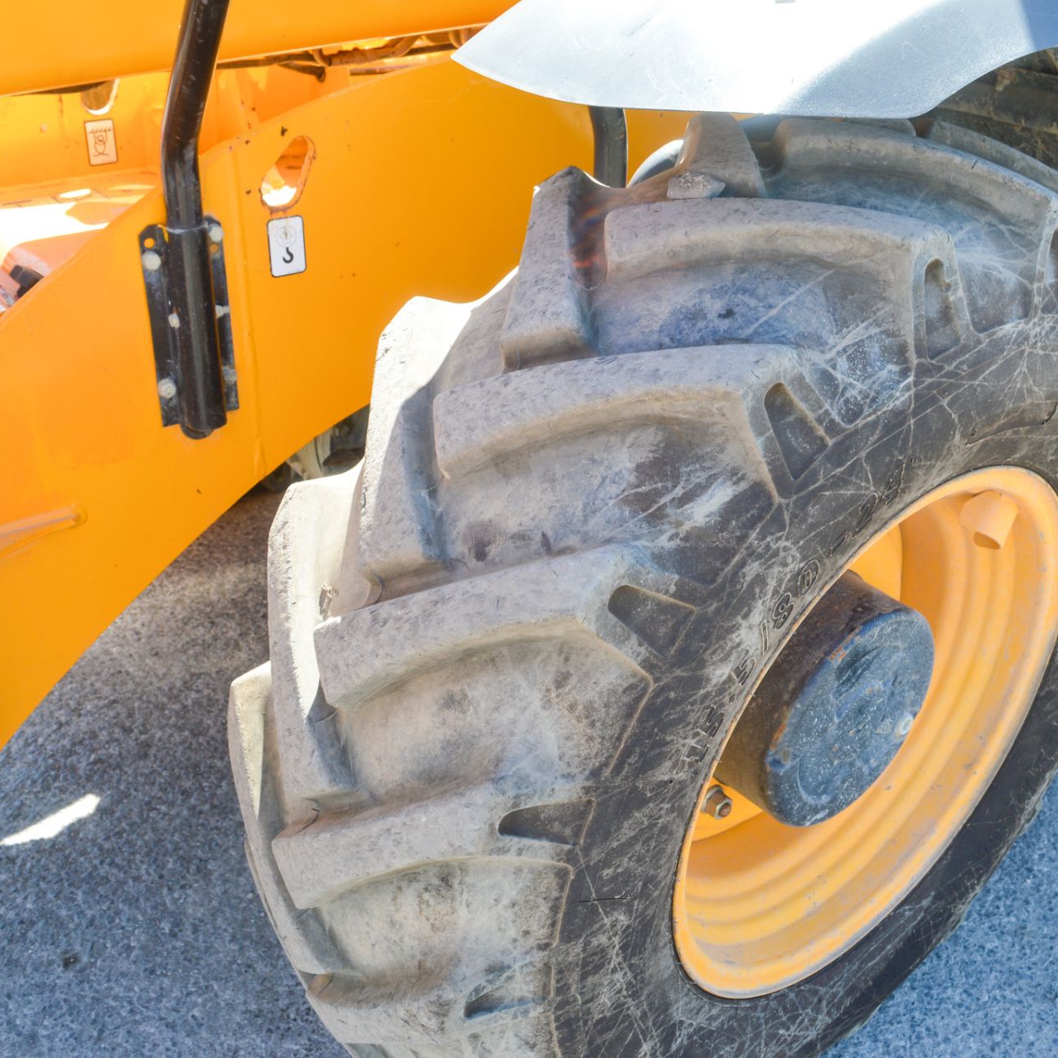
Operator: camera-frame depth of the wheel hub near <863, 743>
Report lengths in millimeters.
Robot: Roughly 2294 mm
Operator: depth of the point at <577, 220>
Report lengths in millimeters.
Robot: Roughly 2124 mm
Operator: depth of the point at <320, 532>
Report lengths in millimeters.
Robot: Roughly 2169 mm
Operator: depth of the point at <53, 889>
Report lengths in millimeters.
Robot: Roughly 2742 mm
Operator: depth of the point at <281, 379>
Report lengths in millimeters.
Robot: Roughly 2425 mm
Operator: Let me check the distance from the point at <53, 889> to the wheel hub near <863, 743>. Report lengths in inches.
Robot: Roughly 44.0 in
